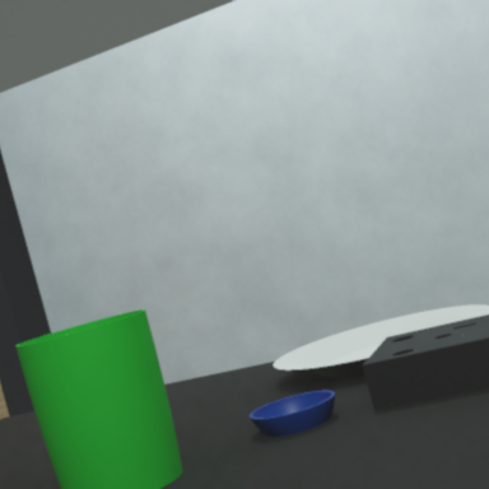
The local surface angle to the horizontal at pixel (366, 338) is 21°.
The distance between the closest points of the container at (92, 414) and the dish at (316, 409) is 61 mm.
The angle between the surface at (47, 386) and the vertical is 1°.
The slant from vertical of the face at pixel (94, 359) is 1°.
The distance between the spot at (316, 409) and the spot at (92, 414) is 165 mm.
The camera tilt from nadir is 90°.
